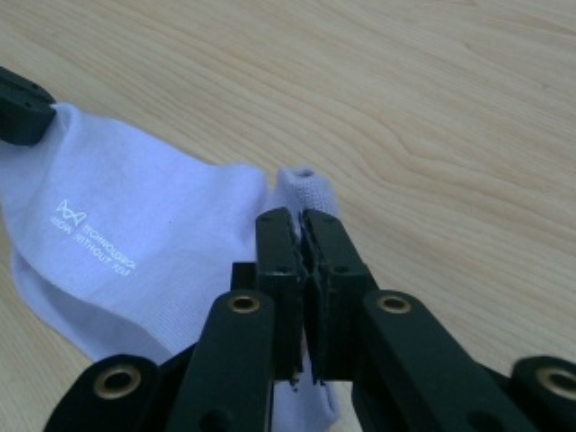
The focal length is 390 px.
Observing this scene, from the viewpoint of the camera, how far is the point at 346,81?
0.844 ft

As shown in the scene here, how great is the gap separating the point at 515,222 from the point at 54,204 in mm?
205

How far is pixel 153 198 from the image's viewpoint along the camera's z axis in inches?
6.25

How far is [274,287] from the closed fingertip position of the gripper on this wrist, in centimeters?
3.7

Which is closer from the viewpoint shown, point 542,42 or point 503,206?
point 503,206

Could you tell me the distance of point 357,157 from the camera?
22.2 centimetres

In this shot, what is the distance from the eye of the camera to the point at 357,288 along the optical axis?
0.077m

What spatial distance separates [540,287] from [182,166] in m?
0.166

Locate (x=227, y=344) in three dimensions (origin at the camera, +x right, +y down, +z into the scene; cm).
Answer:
(-0.9, 2.0, 6.0)

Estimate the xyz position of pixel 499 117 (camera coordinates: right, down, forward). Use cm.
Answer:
(12.2, -5.7, 23.6)

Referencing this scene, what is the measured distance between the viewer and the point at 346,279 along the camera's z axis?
7.6 centimetres

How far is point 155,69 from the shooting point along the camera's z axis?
0.272m

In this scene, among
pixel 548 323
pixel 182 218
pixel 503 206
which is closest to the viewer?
pixel 182 218

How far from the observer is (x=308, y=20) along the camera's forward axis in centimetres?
29.7

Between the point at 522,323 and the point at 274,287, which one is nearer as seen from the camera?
the point at 274,287

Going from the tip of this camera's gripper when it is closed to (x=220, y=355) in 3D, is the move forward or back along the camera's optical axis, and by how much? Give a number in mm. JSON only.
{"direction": "back", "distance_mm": 56}

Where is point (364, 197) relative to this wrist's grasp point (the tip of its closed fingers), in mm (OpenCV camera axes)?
(39, -16, 94)

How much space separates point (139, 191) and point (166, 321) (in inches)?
3.15

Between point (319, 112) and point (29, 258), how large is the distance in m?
0.176

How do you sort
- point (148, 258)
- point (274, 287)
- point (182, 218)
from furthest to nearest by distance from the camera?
point (182, 218) > point (148, 258) > point (274, 287)

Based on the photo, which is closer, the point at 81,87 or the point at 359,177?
the point at 359,177

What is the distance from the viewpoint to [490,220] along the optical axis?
0.649 feet

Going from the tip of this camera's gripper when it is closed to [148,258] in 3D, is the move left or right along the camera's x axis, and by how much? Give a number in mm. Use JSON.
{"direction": "left", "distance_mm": 47}

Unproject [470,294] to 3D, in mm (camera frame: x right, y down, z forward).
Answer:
(80, 34, 177)

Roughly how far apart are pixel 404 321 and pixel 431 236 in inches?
5.35

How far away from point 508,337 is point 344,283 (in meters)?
0.126

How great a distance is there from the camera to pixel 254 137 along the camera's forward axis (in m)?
0.232
